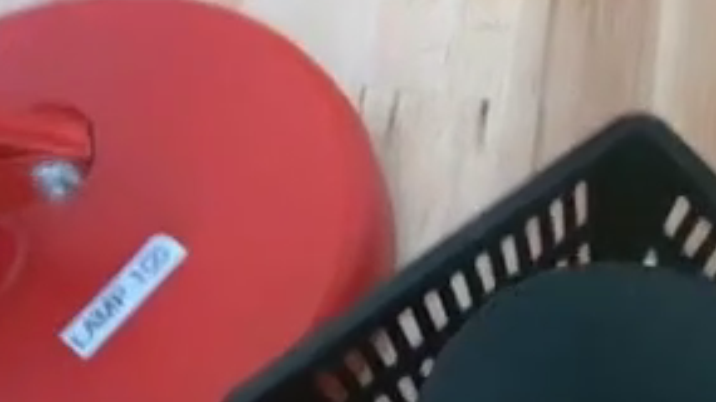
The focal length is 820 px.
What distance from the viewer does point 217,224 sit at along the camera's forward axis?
0.211 metres

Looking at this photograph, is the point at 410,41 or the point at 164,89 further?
the point at 410,41

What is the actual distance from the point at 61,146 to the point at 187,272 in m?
0.042

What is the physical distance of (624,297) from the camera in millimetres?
87

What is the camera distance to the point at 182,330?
0.200 meters

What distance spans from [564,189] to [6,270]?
0.133 m

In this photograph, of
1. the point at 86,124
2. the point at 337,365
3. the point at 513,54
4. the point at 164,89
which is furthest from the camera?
the point at 513,54

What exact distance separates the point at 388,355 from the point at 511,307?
0.299 ft

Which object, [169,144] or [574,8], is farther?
[574,8]

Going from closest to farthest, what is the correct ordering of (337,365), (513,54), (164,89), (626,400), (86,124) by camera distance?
(626,400), (337,365), (86,124), (164,89), (513,54)

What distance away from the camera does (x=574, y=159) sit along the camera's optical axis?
17.0 centimetres

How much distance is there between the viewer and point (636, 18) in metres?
0.253

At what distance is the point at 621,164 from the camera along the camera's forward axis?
17.3cm

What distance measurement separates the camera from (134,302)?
0.673 feet

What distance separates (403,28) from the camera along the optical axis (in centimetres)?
26.4

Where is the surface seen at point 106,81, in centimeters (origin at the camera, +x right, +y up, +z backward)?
(-6.4, 3.0, -23.7)

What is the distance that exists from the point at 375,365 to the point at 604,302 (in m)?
0.085

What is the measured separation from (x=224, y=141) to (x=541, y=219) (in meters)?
0.089

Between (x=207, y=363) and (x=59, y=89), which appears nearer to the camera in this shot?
(x=207, y=363)

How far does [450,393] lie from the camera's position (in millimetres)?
87

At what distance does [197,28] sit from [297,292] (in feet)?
0.277

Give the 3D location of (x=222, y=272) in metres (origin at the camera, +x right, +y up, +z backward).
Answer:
(-0.031, -0.018, -0.205)

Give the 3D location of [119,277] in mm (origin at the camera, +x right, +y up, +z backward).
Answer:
(-55, -19, -209)
